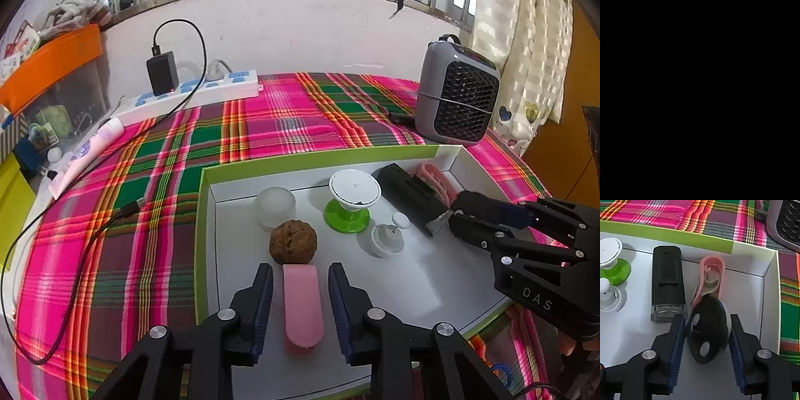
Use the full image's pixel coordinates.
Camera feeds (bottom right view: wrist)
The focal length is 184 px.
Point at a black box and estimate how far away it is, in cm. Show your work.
Position in the image: (667, 279)
Edge pixels: (651, 283), (683, 284)
Apparent size = √((683 - 651)² + (284 - 283)²) = 32 px
Real size ≈ 2.4 cm
Distance = focal length × real size / apparent size = 184 × 2.4 / 32 = 13.8 cm
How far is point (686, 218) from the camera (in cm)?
22.2
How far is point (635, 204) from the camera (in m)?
0.245
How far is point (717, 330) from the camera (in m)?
0.099
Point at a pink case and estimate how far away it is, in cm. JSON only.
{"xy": [711, 273], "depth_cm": 14.6}
